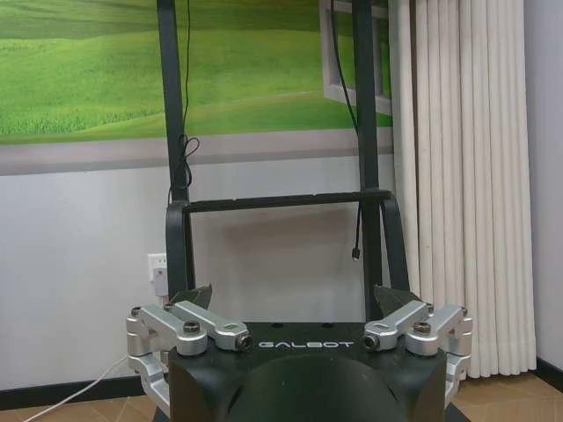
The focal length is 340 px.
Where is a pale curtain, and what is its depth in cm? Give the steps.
Position in the image: (462, 176)
Endpoints: (397, 190), (528, 185)
Apparent size = sqrt((528 - 397)^2 + (190 - 185)^2) = 131 px
Physical size: about 37.3 cm
Depth = focal length * physical size / apparent size = 340 * 37.3 / 131 = 96.8 cm
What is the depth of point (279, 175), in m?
1.036
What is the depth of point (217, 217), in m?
1.027
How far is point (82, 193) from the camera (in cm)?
98.1
